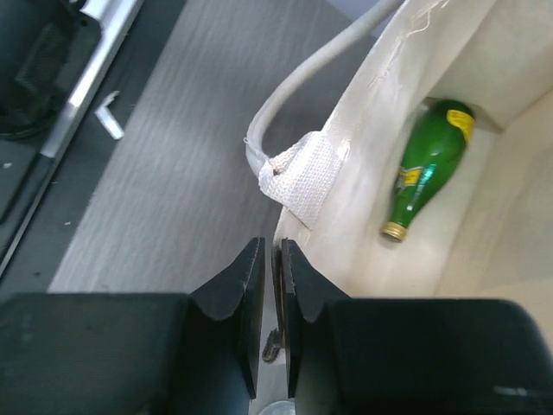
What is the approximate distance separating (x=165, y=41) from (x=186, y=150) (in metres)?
0.116

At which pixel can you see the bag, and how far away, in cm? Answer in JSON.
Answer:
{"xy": [380, 233], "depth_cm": 41.1}

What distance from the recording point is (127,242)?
30.2 centimetres

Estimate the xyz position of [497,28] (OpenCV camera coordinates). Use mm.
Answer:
(209, -170, 319)

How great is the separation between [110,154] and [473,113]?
0.422 m

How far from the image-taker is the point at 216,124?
0.347 metres

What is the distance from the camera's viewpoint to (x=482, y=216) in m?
0.423

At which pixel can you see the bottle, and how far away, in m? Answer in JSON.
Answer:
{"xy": [428, 164], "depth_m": 0.399}

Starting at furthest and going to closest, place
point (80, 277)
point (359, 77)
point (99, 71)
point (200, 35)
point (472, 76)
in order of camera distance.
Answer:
1. point (472, 76)
2. point (200, 35)
3. point (99, 71)
4. point (80, 277)
5. point (359, 77)

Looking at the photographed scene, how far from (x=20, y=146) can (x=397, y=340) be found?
331 millimetres

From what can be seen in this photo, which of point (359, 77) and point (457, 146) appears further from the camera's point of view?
point (457, 146)

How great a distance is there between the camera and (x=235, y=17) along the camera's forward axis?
36.8cm

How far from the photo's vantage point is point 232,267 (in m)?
0.105

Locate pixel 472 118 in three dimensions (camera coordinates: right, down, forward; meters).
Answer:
(0.238, -0.109, 0.411)

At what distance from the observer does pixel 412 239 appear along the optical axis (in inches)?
16.92

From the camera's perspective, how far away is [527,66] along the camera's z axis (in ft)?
1.138

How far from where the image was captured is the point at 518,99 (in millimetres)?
393

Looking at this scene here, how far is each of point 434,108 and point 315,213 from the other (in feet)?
1.091

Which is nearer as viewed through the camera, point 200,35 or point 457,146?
point 200,35
